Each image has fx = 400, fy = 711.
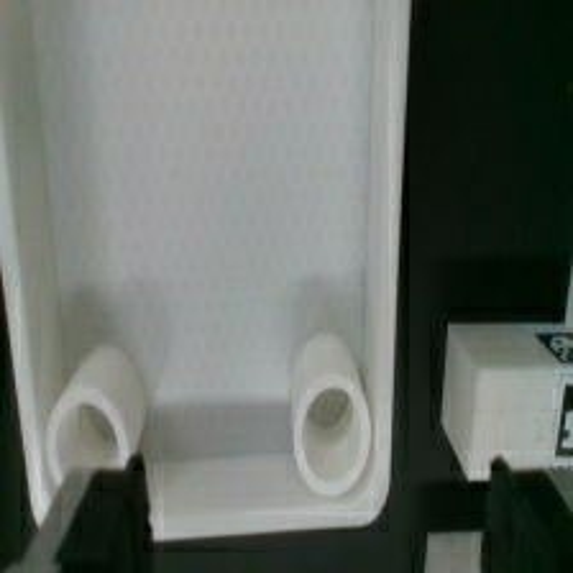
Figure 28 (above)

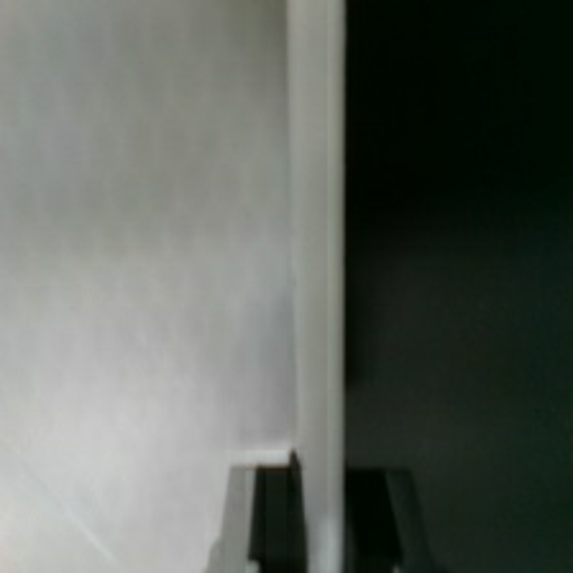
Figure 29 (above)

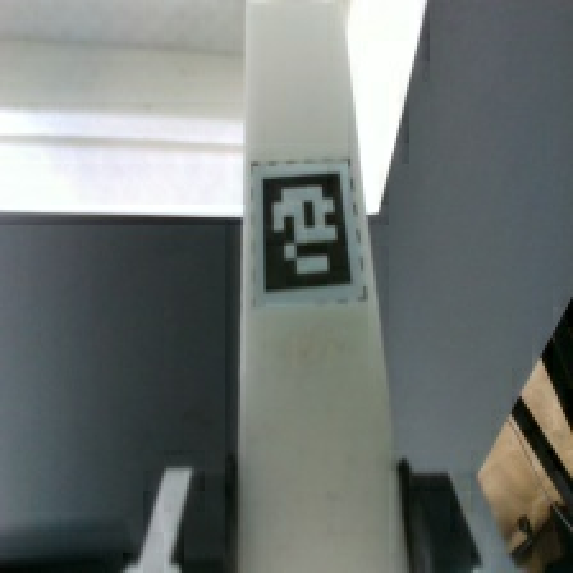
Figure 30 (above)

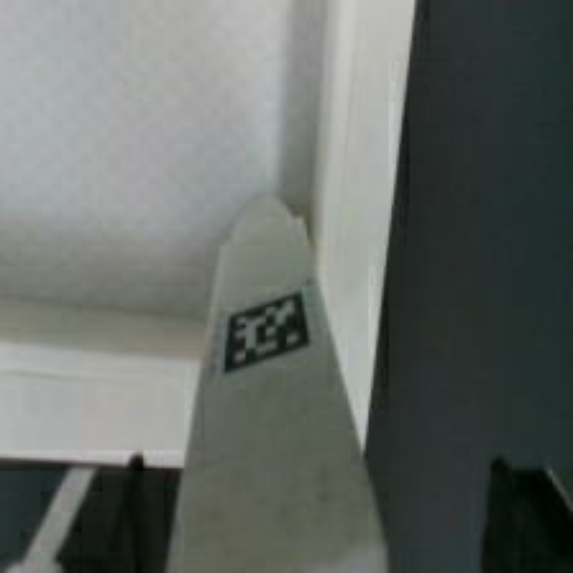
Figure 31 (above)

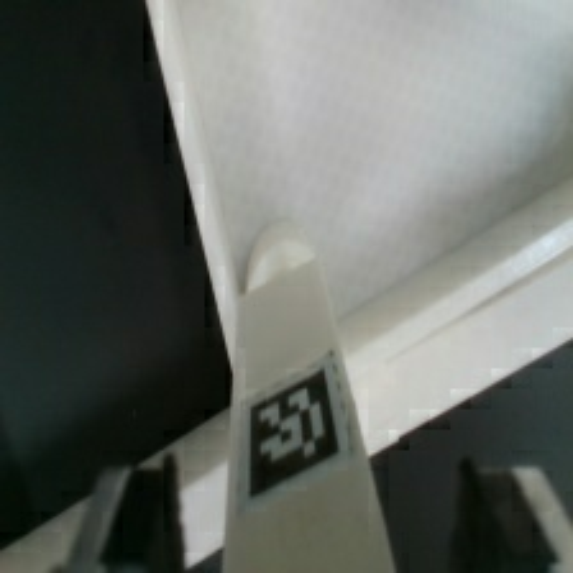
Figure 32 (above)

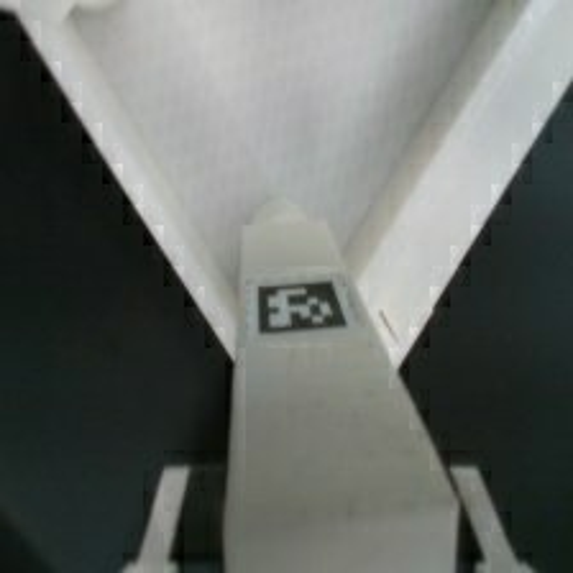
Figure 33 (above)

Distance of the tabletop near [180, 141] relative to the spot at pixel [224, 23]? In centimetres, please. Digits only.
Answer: 3.2
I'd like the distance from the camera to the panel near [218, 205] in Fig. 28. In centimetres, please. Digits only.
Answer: 18.0
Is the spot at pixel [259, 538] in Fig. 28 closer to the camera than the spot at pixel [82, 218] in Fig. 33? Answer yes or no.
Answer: No
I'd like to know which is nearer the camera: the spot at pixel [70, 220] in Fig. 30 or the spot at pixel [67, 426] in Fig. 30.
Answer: spot at pixel [70, 220] in Fig. 30
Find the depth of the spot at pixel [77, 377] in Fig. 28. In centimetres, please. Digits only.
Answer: 16.9
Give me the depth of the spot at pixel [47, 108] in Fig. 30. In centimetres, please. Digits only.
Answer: 14.8
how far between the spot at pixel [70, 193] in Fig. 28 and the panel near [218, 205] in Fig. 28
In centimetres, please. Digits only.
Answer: 6.3
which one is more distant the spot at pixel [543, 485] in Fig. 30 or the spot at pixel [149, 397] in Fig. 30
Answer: spot at pixel [543, 485] in Fig. 30
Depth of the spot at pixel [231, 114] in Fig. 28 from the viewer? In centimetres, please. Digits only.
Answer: 17.4
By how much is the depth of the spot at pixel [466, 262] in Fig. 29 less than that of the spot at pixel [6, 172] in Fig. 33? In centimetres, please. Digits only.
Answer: 4.9
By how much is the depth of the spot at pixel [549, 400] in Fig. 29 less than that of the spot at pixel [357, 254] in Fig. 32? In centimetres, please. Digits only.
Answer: 6.8
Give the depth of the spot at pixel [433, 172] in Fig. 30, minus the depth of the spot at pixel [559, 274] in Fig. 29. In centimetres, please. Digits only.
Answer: 10.4
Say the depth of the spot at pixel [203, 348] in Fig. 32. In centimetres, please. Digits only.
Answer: 19.0
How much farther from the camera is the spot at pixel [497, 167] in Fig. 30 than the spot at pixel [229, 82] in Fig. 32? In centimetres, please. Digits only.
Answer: 4.7
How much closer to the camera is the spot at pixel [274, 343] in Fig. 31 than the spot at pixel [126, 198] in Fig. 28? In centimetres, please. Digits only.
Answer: 8.2
